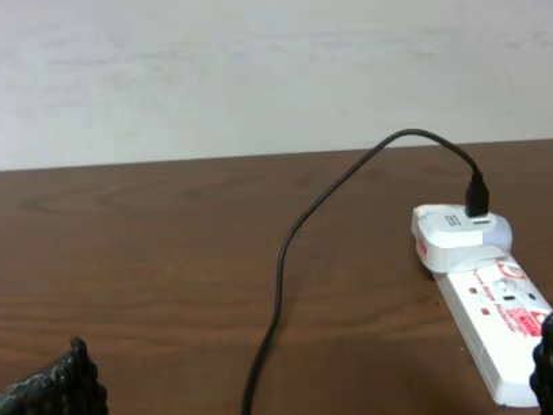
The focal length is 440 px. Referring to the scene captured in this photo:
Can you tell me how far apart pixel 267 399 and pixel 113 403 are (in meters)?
0.101

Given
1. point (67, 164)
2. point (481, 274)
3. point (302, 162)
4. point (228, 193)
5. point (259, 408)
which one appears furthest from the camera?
point (67, 164)

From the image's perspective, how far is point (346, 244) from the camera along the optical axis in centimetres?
41.7

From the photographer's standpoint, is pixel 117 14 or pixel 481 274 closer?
pixel 481 274

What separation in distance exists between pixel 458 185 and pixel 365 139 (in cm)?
15.1

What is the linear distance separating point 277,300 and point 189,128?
32.6cm

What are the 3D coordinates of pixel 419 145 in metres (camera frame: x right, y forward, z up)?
(0.202, 0.609, 0.087)

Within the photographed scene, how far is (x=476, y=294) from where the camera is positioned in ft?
0.990

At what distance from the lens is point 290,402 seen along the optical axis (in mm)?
274

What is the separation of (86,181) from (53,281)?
0.695 feet

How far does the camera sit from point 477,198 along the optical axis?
33.0 cm

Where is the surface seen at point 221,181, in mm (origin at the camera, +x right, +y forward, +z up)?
(-68, 560, 33)

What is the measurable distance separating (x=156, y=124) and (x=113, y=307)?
0.298 metres

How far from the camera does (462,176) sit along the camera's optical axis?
20.32 inches

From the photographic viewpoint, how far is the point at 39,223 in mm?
503

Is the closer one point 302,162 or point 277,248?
point 277,248

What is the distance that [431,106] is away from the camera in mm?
577

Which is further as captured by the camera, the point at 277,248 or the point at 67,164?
the point at 67,164

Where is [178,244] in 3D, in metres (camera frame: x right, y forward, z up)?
(-0.096, 0.442, -0.037)

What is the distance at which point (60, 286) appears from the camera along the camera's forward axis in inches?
15.73

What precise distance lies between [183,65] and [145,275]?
28.3 centimetres

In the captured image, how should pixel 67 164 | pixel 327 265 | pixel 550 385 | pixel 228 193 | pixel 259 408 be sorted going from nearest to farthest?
1. pixel 550 385
2. pixel 259 408
3. pixel 327 265
4. pixel 228 193
5. pixel 67 164

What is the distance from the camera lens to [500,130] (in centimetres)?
59.2
